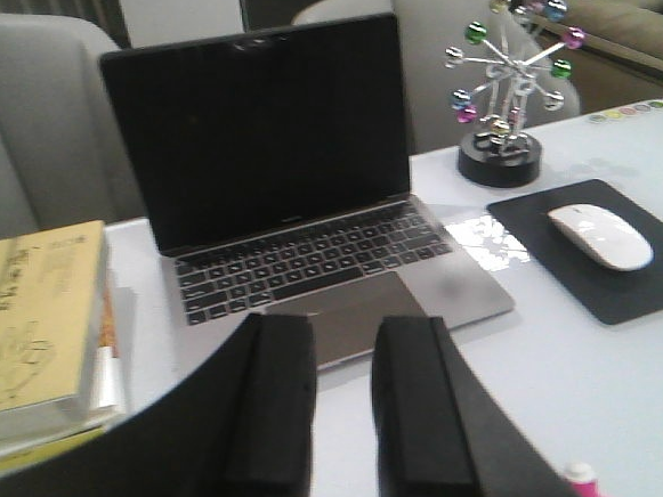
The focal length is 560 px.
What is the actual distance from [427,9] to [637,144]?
381 millimetres

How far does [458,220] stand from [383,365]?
0.56m

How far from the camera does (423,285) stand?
1.775 ft

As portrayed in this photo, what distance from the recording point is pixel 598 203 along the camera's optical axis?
64.6 cm

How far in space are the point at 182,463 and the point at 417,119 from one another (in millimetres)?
922

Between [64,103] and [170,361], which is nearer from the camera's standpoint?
[170,361]

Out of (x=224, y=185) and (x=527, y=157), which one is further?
(x=527, y=157)

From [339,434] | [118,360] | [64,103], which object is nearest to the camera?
[339,434]

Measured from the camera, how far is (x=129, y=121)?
0.53 meters

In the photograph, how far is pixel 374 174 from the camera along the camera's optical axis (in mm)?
641

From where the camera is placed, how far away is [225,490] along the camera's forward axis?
0.07 metres

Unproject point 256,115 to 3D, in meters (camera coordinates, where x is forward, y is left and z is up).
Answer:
(0.568, 0.077, 0.136)

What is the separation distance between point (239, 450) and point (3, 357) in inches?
16.40

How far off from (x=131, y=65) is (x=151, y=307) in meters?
0.23

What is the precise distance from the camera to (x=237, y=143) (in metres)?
0.57

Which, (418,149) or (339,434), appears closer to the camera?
(339,434)

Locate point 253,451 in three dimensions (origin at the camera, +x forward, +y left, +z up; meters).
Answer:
(0.077, 0.010, -0.027)

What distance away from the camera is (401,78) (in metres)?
0.60

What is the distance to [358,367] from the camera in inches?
18.85

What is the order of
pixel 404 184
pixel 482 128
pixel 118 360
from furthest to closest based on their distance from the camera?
pixel 482 128, pixel 404 184, pixel 118 360

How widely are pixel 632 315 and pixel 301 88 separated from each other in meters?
0.38

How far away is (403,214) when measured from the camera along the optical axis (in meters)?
0.64

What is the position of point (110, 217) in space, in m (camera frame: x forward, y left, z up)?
(0.926, 0.361, 0.052)
